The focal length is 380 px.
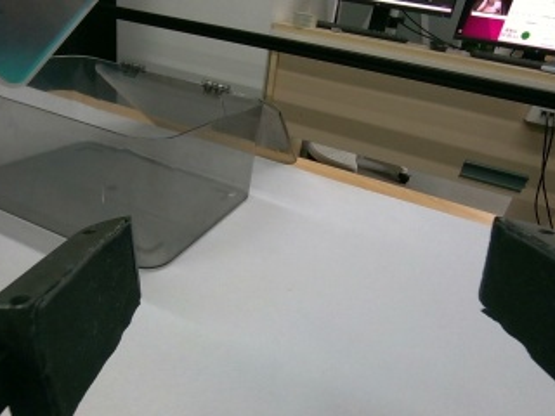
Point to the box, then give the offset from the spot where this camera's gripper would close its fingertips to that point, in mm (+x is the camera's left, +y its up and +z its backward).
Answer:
[84, 174], offset (134, 28, -131)

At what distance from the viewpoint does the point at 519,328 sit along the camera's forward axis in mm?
82

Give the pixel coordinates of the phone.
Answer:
(2, 35)

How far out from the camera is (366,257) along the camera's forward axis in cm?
32.3

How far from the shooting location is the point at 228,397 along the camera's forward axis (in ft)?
0.620

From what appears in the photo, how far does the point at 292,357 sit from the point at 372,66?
1004 millimetres

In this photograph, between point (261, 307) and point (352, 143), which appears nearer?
point (261, 307)

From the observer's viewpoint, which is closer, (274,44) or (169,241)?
(169,241)

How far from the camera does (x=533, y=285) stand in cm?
7.8

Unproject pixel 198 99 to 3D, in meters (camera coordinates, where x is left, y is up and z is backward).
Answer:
(0.080, 0.110, -0.382)

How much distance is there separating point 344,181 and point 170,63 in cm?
136.9

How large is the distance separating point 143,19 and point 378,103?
86.3 centimetres

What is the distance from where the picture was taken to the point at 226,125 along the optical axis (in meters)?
0.285

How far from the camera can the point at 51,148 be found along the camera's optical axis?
0.245m

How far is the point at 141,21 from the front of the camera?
1256 mm

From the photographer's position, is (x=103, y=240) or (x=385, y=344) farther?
(x=385, y=344)

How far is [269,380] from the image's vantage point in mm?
201

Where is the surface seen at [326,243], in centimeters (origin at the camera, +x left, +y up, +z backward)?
(-4.3, -3.1, -33.2)

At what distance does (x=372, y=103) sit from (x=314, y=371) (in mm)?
1305
